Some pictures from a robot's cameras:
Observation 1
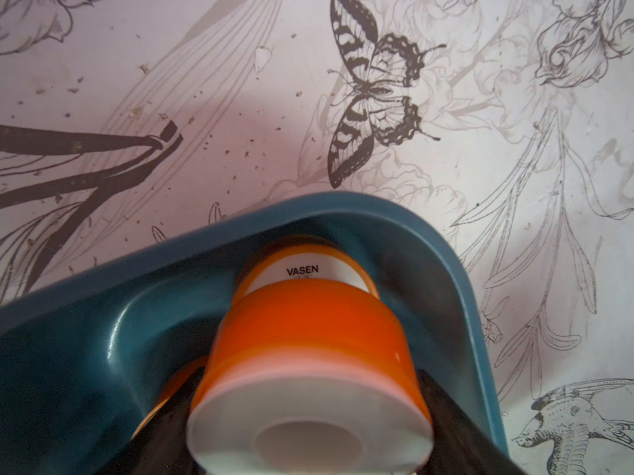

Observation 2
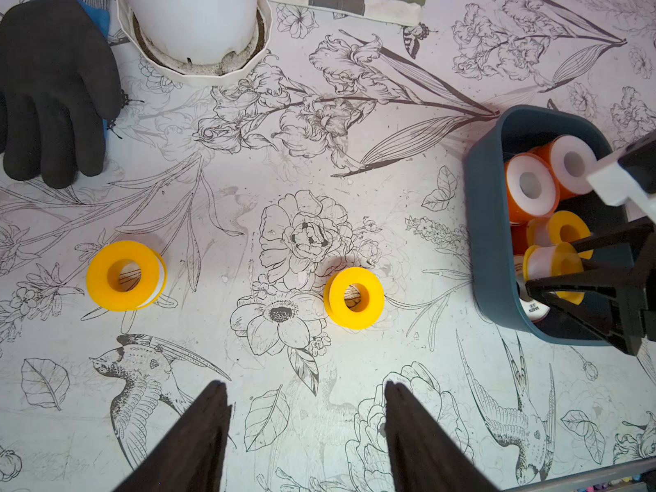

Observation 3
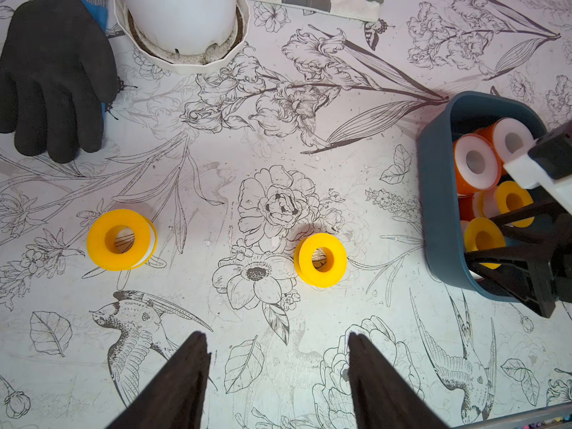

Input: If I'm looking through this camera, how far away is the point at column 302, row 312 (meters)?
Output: 0.290
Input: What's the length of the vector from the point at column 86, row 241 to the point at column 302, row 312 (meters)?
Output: 0.239
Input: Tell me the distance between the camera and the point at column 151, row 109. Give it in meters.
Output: 0.294
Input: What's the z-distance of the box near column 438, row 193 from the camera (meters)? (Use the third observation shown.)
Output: 0.309
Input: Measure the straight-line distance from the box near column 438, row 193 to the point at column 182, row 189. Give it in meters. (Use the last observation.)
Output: 0.318
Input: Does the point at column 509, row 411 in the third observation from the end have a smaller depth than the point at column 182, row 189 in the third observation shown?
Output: Yes.
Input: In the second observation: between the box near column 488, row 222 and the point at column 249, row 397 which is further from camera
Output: box near column 488, row 222
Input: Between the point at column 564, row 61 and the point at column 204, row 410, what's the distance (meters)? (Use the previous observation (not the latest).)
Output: 0.641
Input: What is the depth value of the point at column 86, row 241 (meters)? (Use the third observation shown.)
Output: 0.234
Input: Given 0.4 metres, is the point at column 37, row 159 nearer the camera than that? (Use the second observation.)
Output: Yes.
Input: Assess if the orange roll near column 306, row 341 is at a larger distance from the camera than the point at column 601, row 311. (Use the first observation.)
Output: No.
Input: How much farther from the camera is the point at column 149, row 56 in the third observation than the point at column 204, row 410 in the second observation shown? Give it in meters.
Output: 0.214
